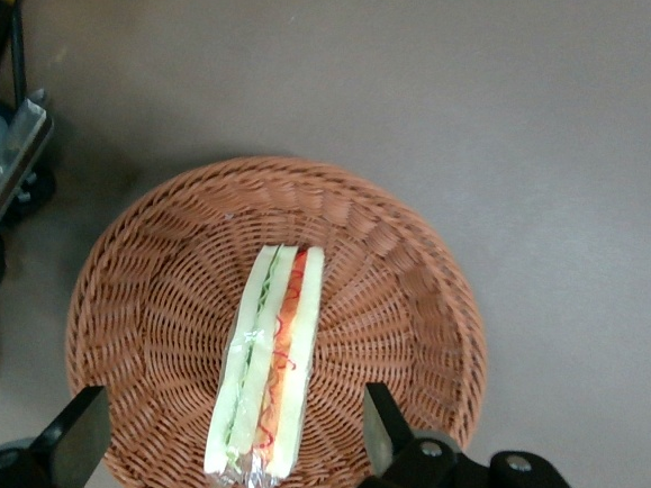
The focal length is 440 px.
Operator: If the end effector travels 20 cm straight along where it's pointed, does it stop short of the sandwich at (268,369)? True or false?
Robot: False
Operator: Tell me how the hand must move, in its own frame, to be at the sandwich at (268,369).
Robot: Left by 0.3 cm / down by 3.5 cm / forward by 9.0 cm
